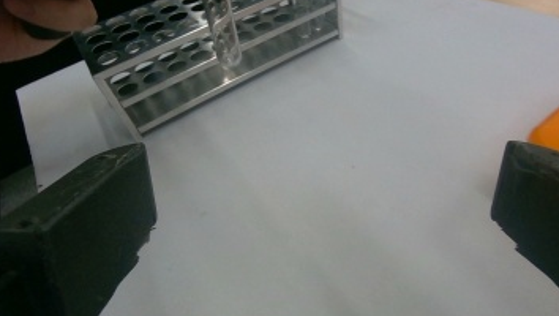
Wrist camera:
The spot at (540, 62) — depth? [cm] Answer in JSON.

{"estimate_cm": 29.2}

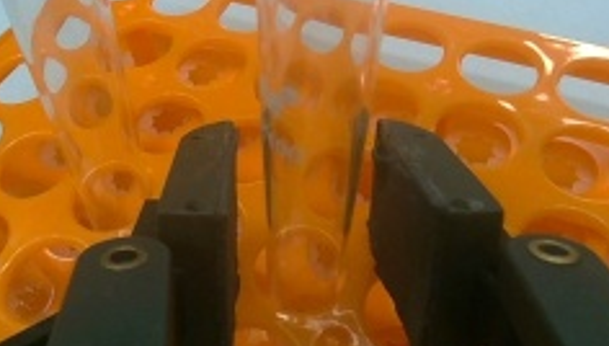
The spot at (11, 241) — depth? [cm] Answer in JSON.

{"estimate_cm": 11.4}

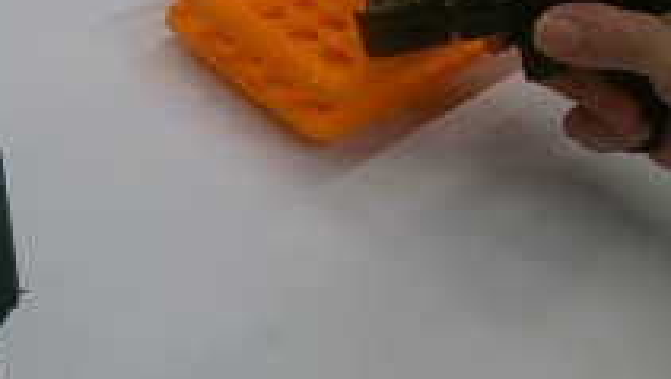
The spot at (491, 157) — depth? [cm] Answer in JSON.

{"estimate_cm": 37.6}

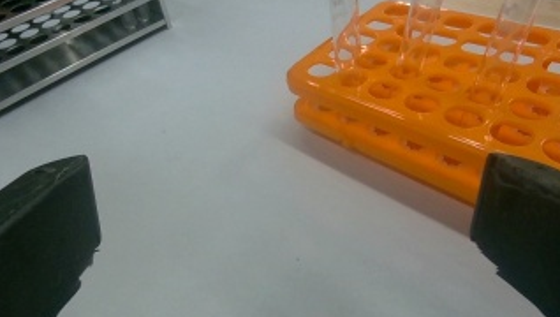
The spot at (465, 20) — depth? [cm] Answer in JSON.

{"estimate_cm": 27.1}

